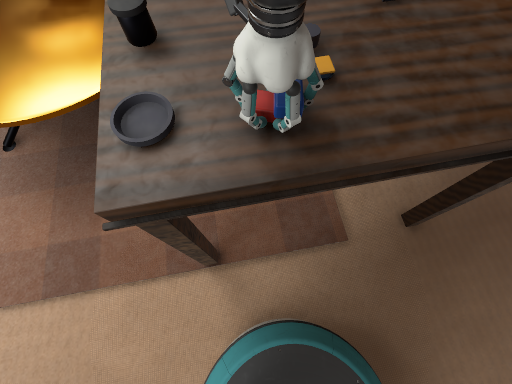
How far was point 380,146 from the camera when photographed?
414 mm

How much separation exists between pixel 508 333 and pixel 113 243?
166.2 cm

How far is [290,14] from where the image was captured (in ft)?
0.82

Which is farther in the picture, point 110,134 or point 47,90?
point 47,90

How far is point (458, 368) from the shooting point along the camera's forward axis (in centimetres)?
97.0

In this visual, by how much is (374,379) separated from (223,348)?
0.54 m

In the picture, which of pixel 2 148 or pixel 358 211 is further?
pixel 2 148

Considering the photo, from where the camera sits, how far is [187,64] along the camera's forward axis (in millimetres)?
486

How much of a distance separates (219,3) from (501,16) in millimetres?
582

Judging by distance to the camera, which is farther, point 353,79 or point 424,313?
point 424,313

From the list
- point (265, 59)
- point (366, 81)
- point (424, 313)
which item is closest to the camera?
point (265, 59)

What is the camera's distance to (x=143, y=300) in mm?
1072

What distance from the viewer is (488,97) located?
44.9cm

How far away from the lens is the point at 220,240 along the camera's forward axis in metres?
1.15

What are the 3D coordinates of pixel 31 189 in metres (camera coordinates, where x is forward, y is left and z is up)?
(1.250, 1.088, 0.012)

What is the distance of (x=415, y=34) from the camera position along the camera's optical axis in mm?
510

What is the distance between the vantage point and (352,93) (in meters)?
0.46

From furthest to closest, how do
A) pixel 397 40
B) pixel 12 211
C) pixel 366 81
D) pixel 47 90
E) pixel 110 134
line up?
pixel 12 211
pixel 47 90
pixel 397 40
pixel 366 81
pixel 110 134

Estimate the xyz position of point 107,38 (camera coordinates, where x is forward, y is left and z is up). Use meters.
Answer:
(0.515, 0.297, 0.307)

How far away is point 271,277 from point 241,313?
18.7cm

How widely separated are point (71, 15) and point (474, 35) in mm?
1385

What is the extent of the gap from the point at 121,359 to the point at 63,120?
4.041 feet

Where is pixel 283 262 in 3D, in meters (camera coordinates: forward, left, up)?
(1.124, -0.120, -0.307)
